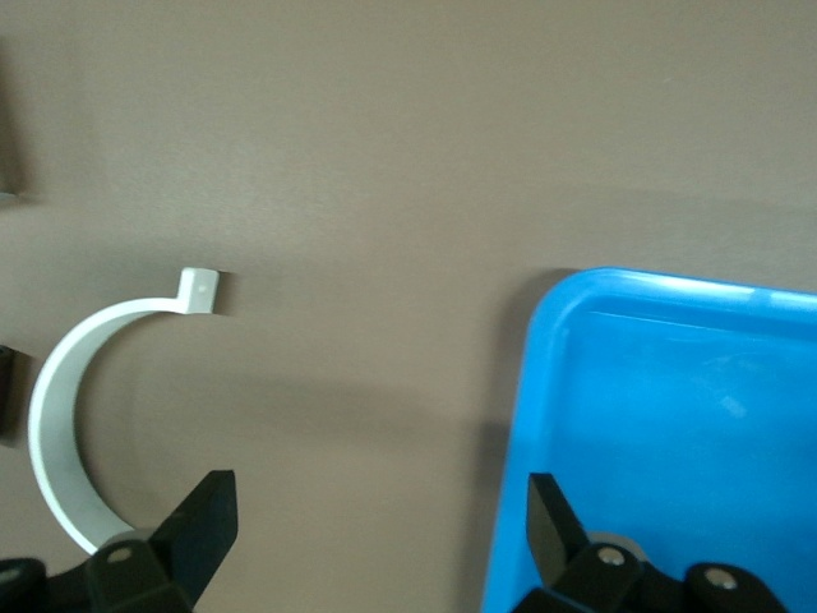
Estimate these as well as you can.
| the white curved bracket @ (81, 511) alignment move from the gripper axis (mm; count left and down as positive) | 186, 67 |
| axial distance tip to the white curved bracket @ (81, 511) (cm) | 12.0 |
